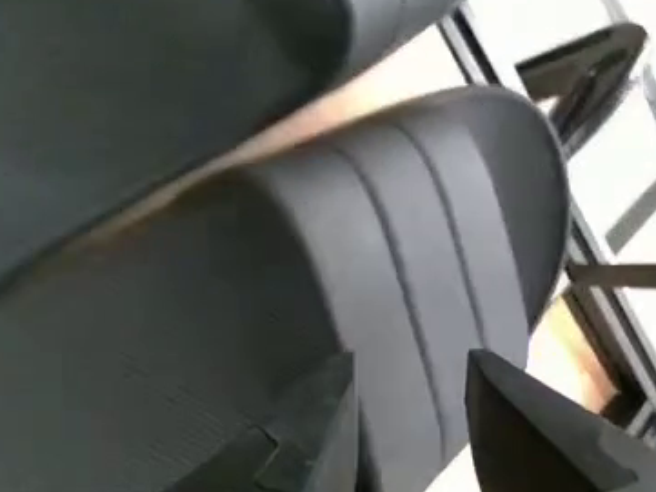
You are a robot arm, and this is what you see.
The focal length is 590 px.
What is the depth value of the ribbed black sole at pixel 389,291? Somewhere near 17.1 cm.
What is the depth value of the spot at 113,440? Somewhere near 20.1 cm.
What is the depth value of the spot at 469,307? Somewhere near 18.4 cm.
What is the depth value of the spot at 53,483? Somewhere near 19.4 cm.
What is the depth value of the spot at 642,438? Somewhere near 29.6 cm.
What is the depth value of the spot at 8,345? Somewhere near 18.9 cm.
